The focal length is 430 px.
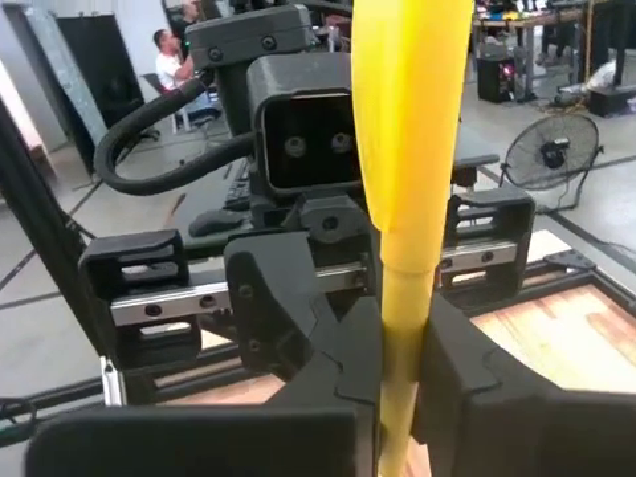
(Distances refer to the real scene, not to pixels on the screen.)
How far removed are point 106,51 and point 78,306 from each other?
5.651 m

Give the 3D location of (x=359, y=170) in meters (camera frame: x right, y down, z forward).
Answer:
(0.018, -0.029, 0.181)

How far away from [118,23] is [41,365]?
4.461 metres

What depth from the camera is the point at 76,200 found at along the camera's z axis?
14.236ft

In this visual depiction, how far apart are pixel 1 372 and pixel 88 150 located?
3.548 m

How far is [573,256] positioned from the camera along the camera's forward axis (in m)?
0.710

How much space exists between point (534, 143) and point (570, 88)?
7.834 ft

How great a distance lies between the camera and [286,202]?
0.182 m

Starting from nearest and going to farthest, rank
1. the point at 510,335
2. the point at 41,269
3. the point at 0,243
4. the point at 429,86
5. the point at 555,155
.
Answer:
the point at 429,86, the point at 510,335, the point at 555,155, the point at 41,269, the point at 0,243

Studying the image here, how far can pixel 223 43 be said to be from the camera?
0.205m

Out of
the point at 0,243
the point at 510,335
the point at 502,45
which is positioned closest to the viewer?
the point at 510,335

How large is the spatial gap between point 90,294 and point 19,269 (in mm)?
3753

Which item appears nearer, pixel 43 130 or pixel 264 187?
pixel 264 187

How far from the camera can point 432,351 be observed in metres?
0.078

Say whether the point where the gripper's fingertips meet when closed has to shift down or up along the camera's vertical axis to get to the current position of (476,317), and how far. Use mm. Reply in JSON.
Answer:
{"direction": "down", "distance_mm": 106}

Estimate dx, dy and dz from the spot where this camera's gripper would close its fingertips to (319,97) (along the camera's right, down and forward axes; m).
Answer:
(-0.018, -0.072, 0.052)

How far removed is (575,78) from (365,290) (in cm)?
512.7

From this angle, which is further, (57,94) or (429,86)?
(57,94)

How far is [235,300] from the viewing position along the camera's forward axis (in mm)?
157

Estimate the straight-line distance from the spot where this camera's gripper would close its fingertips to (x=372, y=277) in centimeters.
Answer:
6.4

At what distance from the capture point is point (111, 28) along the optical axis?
5254 millimetres

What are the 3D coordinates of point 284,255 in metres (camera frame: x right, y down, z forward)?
(-0.011, 0.006, 0.151)

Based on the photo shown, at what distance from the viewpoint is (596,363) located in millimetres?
538

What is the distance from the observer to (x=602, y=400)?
0.035m

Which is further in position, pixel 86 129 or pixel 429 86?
pixel 86 129

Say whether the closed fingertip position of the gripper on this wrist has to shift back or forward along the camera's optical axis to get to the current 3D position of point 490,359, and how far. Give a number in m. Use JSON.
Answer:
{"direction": "back", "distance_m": 0.039}

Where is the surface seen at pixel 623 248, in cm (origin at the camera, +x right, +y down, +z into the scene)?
(159.6, 5.1, 210.8)
